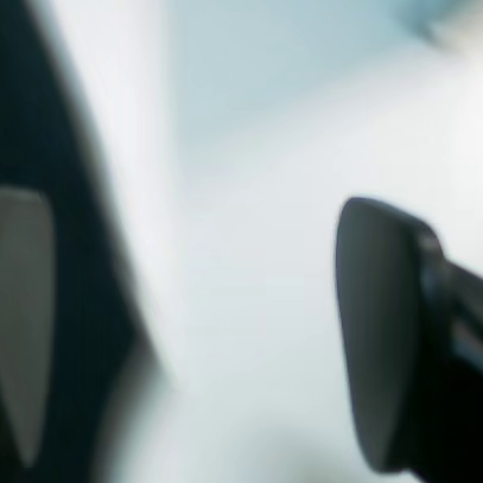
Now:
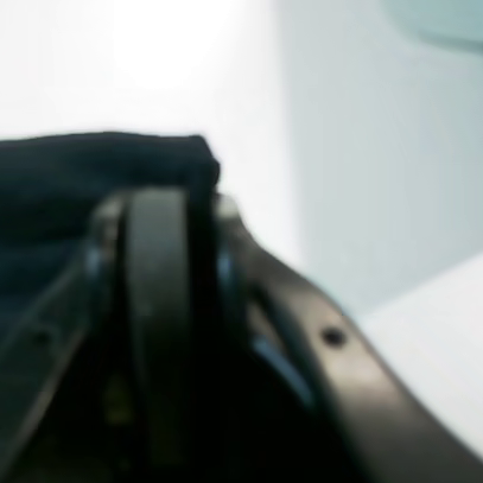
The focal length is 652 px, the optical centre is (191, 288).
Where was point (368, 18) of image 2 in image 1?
out of view
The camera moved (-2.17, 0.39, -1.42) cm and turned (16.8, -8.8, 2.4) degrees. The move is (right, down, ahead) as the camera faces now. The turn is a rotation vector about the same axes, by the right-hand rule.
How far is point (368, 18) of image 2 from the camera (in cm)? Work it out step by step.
Same point in image 1: out of view, so can't triangulate
Depth by eye: about 35.6 cm
